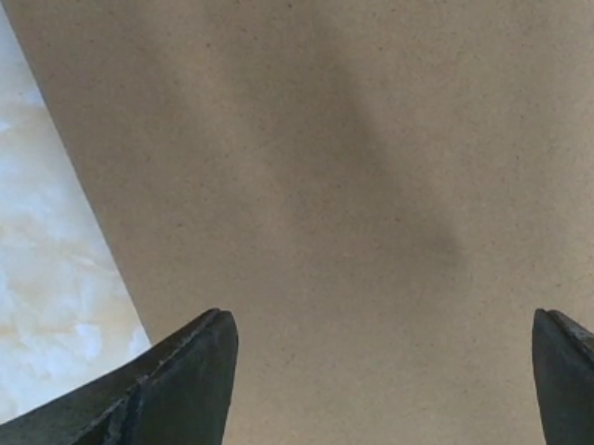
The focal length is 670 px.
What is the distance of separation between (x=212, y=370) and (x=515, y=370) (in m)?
0.10

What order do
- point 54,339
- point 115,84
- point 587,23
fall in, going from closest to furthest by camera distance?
point 587,23, point 115,84, point 54,339

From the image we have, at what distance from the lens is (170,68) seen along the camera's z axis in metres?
0.17

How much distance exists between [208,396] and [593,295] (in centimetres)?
10.9

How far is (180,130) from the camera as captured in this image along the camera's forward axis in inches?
6.99

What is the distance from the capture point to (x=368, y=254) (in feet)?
0.60

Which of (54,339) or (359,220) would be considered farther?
(54,339)

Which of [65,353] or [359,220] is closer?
[359,220]

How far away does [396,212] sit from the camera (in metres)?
0.18

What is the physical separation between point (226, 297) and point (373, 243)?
0.153 ft

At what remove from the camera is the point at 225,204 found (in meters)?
0.18

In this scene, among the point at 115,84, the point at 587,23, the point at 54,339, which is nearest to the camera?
the point at 587,23

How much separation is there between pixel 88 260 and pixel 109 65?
58 mm

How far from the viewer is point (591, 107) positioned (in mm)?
156

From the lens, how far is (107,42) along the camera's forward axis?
17.1 cm

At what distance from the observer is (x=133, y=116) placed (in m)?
0.18

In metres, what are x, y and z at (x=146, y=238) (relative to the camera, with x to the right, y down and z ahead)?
(-0.041, 0.005, 0.193)

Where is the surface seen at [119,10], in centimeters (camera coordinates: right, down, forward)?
(-4.2, -5.1, 16.7)

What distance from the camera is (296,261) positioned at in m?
0.19

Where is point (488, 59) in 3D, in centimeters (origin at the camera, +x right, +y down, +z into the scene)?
(4.6, -3.9, 15.6)

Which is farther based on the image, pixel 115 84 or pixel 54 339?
pixel 54 339

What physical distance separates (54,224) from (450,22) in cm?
12.1
